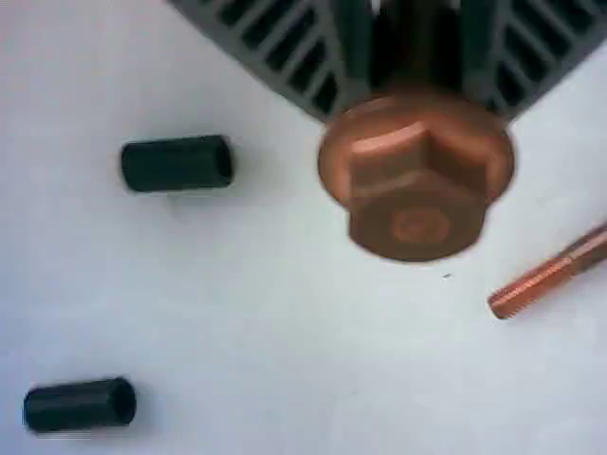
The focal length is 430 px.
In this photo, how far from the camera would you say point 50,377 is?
26.5 centimetres

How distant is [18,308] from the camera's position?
26.2 centimetres
